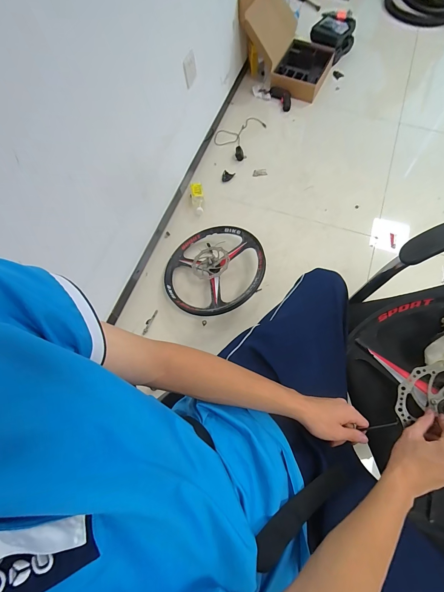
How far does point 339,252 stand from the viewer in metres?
1.199

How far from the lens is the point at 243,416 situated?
39.8 centimetres

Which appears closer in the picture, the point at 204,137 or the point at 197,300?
the point at 197,300

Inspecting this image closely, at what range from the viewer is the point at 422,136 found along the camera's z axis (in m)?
1.438

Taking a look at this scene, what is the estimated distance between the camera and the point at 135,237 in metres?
1.165

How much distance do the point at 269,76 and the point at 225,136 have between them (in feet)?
1.666

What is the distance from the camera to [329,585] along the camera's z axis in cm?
21.7

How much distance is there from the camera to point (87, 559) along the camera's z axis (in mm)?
174

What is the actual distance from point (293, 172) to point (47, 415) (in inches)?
59.25

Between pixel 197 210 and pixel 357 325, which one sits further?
pixel 197 210

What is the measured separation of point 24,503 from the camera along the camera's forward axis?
0.163m

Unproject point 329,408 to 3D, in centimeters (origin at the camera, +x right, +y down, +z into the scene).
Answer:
(17.9, 18.7, 40.1)

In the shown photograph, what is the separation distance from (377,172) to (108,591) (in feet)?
5.775

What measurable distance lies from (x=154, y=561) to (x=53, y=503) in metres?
0.113

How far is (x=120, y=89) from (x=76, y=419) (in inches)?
30.38

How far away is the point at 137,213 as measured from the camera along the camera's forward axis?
3.727 feet

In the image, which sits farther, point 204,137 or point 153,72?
point 204,137

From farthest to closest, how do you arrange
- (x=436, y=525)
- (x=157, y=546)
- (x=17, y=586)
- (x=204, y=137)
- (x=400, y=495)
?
(x=204, y=137) > (x=436, y=525) > (x=400, y=495) > (x=157, y=546) > (x=17, y=586)

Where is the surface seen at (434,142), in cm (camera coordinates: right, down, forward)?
(109.5, -75.7, 139.4)

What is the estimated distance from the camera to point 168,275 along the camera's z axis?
3.870ft

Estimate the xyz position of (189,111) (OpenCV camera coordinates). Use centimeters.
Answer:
(-12.9, -84.5, 146.9)

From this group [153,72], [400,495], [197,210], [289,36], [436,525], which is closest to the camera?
[400,495]

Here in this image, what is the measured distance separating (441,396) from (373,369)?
0.125m
